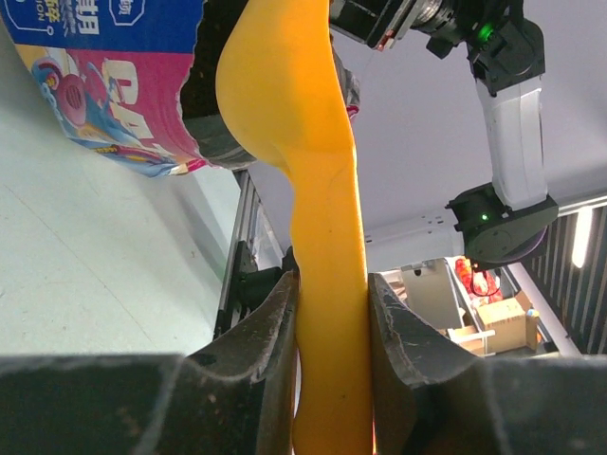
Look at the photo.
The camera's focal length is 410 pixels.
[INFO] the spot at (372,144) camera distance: 836 mm.
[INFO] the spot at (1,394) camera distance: 34 mm.
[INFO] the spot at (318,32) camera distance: 129 mm.
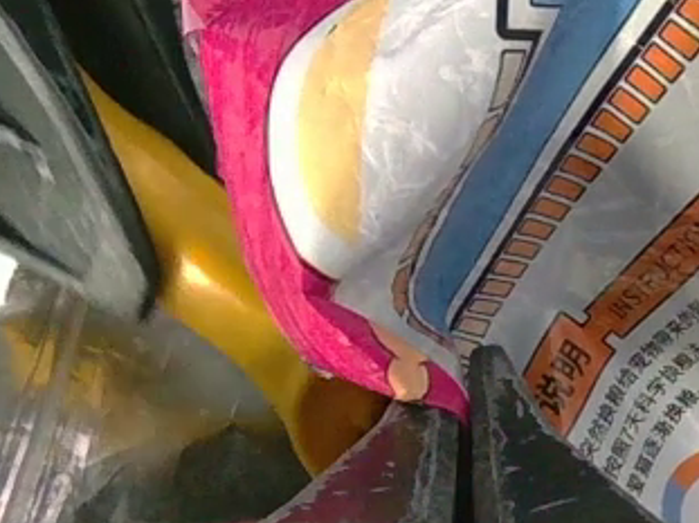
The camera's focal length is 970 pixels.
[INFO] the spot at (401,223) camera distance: 120 mm.
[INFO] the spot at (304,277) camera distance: 120 mm.
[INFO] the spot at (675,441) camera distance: 143 mm.
